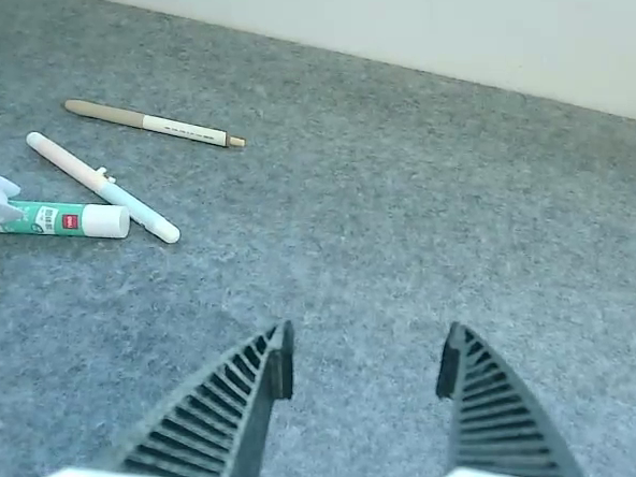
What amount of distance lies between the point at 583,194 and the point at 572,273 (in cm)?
8.9

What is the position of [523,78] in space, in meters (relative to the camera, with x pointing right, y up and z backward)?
(0.204, 0.158, -0.478)

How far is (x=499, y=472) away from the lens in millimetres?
80

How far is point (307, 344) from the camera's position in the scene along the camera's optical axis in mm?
272

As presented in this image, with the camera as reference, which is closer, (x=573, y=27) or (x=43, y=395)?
(x=43, y=395)

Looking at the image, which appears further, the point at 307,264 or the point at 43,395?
the point at 307,264

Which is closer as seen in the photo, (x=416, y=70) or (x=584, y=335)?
(x=584, y=335)

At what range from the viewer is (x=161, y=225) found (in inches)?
11.87

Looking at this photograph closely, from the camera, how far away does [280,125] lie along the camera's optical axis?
39.0cm

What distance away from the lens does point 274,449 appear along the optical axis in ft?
0.772

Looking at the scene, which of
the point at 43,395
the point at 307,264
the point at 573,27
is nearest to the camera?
the point at 43,395

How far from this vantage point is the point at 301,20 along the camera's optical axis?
489mm

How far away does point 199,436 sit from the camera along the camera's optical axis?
0.289 feet

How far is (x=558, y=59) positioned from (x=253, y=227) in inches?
13.54

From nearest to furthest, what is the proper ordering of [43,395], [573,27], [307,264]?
1. [43,395]
2. [307,264]
3. [573,27]

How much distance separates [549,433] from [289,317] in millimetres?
203

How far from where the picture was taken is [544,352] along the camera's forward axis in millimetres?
286

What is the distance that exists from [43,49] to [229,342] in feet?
1.049

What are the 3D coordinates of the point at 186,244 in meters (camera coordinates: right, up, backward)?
(-0.081, -0.004, -0.302)

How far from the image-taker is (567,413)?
0.264 metres

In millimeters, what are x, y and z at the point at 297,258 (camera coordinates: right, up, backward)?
(-13, -13, -307)

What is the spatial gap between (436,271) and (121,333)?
19.2cm

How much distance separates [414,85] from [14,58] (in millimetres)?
343
